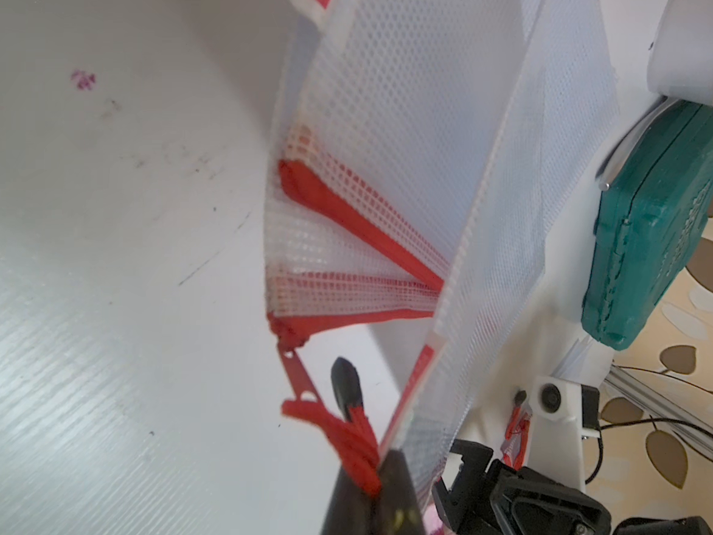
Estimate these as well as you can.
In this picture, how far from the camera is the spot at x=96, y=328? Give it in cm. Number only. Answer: 12.0
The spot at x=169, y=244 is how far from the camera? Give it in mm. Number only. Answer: 122
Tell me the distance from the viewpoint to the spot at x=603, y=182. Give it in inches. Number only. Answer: 12.3
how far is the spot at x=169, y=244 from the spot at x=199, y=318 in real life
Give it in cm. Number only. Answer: 2.9
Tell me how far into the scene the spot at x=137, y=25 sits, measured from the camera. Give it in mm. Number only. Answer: 92
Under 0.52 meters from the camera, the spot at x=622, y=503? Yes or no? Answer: No.
